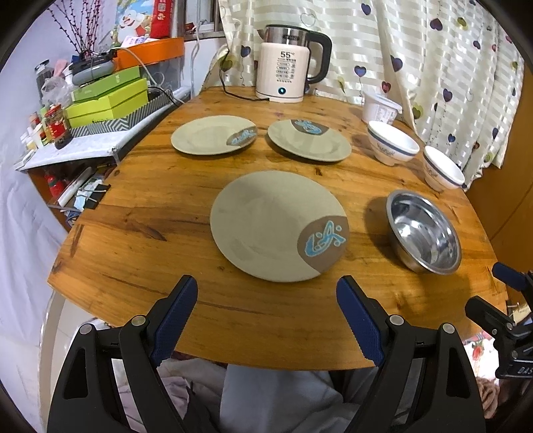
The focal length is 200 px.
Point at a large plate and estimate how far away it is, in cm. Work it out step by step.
Position in the image: (276, 224)
Opposite edges: (213, 206), (345, 247)
Apparent span = sqrt((345 - 213)^2 + (247 - 206)^2) = 138 px
True span ≈ 14.6 cm
Depth = focal length * true span / apparent span = 200 * 14.6 / 138 = 21.2 cm
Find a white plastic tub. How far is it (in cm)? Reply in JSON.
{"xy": [380, 109], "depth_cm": 41.7}
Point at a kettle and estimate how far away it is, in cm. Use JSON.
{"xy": [285, 53], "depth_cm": 39.2}
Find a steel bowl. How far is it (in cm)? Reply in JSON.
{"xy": [424, 239], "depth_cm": 21.9}
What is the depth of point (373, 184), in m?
0.29
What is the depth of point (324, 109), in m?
0.51
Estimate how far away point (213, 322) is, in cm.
15.4
